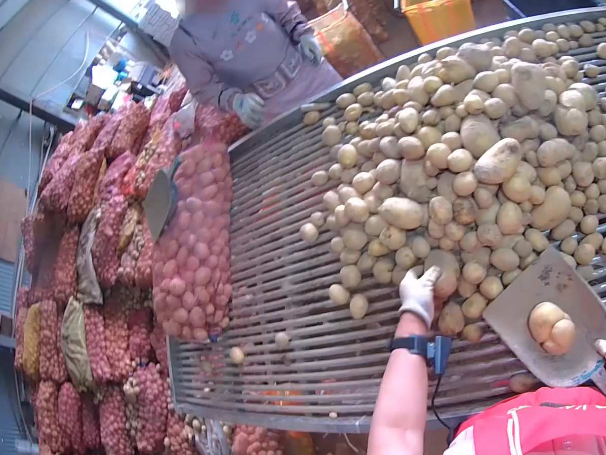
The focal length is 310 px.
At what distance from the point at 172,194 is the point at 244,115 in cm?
30.7

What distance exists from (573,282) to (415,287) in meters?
0.28

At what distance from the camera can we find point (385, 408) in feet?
1.13

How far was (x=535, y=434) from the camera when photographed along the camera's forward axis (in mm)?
177

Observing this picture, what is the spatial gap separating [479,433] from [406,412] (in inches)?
4.83

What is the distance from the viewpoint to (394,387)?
0.36m

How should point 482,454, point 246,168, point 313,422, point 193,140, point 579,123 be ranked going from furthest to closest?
1. point 193,140
2. point 246,168
3. point 313,422
4. point 579,123
5. point 482,454

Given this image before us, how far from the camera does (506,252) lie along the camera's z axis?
45.6cm

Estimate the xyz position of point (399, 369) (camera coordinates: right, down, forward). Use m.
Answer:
(0.126, 0.197, 0.384)

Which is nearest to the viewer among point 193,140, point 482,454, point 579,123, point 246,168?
point 482,454

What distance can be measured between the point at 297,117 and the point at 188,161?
1.178 ft

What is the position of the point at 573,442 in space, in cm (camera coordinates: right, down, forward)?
(22.5, 19.6, 14.4)

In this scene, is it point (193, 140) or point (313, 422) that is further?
point (193, 140)

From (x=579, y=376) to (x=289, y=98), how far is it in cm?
114.4

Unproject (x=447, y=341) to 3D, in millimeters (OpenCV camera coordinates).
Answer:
(218, 178, 421)

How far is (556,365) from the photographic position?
1.160 ft

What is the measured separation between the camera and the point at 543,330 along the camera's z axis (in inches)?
14.19

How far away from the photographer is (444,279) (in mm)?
488

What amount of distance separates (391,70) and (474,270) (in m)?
0.56

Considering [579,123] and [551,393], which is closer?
[551,393]

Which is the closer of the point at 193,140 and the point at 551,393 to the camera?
the point at 551,393

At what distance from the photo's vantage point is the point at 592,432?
0.453 feet

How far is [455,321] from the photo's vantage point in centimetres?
50.3
